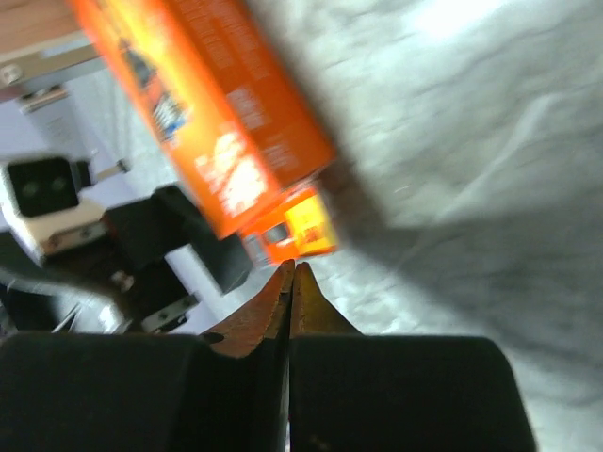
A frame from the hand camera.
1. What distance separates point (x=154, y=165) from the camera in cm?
approximately 38.3 cm
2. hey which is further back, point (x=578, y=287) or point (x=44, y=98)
point (x=44, y=98)
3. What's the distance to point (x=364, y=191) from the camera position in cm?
approximately 12.0 cm
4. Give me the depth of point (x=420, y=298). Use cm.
approximately 12.8 cm
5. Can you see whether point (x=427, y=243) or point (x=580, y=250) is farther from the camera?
point (x=427, y=243)
